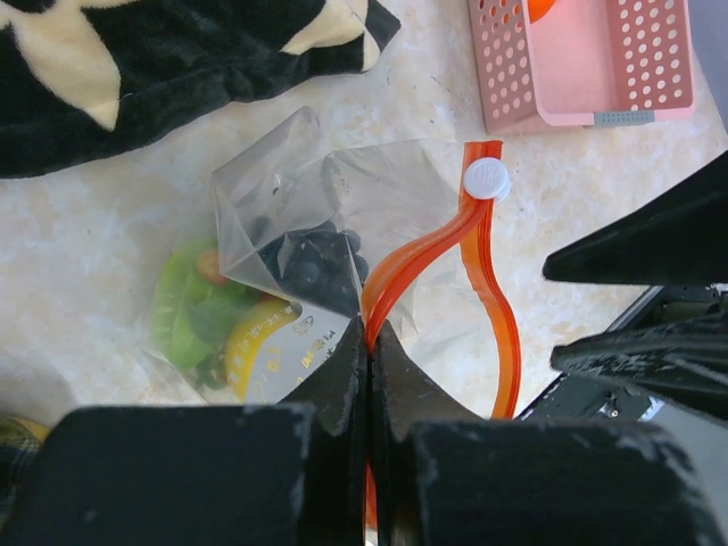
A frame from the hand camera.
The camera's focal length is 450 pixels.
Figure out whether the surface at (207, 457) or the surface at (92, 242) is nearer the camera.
The surface at (207, 457)
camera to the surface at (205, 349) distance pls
35.7 centimeters
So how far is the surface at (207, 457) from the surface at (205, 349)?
35.0 centimeters
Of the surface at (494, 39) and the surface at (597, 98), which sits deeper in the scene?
The surface at (597, 98)
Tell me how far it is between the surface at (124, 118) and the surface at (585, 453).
30.5 centimeters
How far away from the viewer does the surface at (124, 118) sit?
26.6 centimeters
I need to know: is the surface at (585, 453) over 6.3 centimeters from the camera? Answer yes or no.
No
